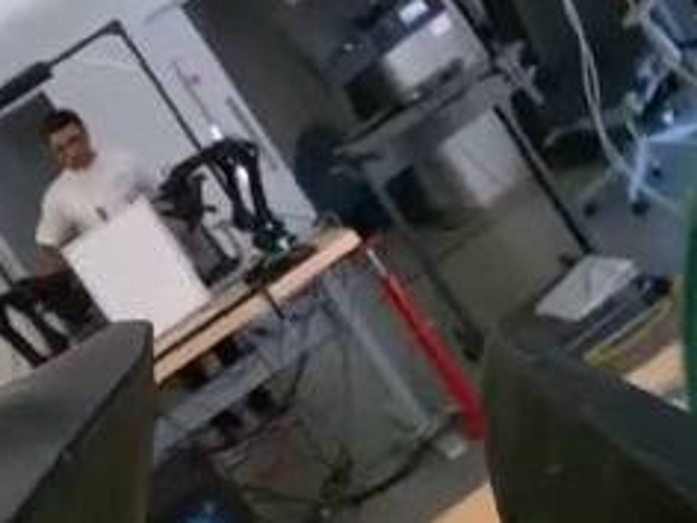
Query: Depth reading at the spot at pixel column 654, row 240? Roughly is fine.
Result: 12 ft
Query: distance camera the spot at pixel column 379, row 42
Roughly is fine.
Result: 11 ft
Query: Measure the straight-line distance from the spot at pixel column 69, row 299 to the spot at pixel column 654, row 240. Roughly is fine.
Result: 7 ft
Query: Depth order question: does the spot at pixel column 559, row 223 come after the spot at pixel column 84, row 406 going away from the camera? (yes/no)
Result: yes
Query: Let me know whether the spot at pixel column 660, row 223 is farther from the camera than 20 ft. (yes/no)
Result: no
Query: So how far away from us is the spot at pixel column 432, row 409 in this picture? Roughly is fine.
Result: 11 ft
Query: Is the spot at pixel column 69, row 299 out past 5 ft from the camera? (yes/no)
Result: yes
